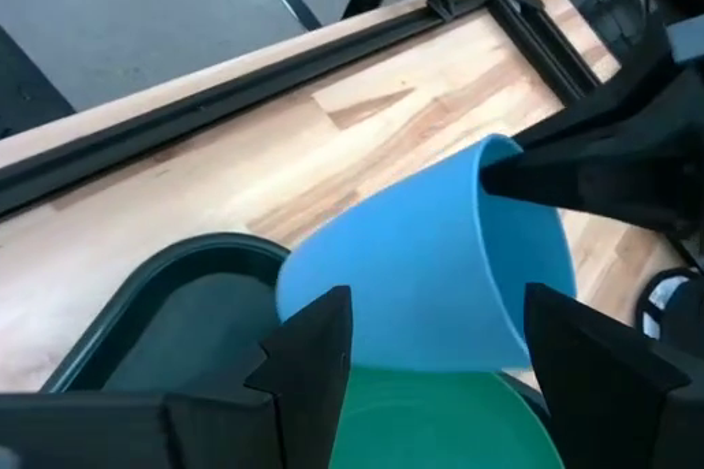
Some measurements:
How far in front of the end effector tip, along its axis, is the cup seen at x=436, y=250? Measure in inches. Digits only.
0.7

